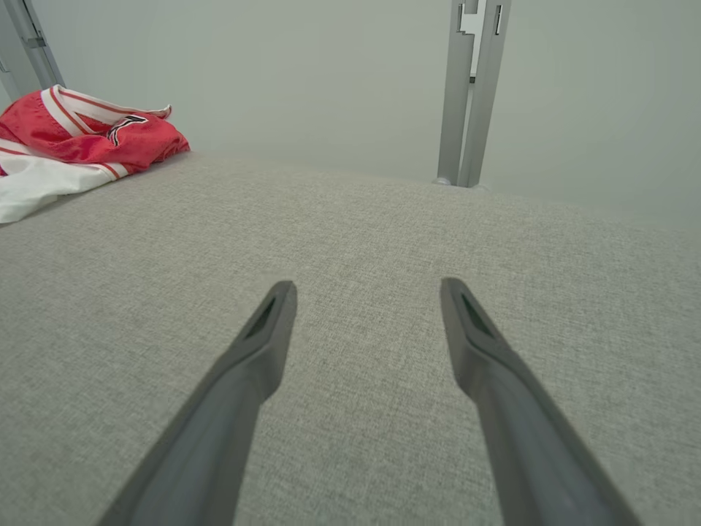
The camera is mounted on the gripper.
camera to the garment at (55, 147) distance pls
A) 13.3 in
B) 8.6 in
A)
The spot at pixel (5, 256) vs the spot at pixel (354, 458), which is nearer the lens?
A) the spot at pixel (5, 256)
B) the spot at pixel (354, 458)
B)
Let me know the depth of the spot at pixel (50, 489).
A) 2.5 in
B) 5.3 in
B)
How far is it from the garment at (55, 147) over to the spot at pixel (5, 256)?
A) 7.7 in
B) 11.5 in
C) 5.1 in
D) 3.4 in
C)
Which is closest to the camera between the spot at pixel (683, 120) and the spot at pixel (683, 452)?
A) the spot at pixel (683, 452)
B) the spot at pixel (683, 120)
A)
